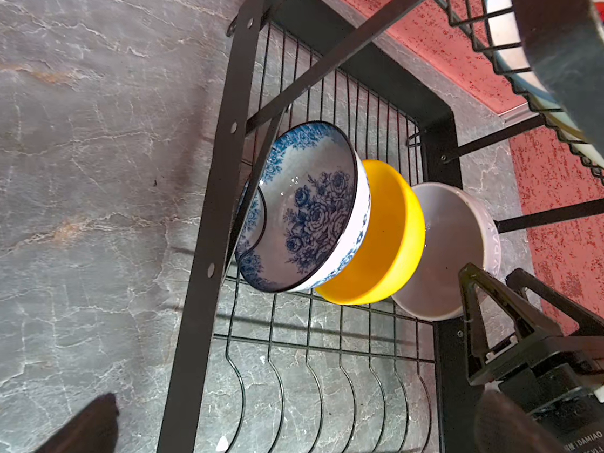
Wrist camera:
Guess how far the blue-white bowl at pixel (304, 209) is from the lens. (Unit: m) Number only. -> 0.301
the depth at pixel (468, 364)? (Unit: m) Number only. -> 0.262
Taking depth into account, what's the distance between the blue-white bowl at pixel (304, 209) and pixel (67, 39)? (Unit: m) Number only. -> 0.208
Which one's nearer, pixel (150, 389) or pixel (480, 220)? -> pixel (150, 389)
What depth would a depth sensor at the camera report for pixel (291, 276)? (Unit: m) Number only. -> 0.269
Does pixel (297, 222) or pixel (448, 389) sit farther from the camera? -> pixel (448, 389)
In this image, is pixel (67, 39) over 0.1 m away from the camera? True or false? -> True
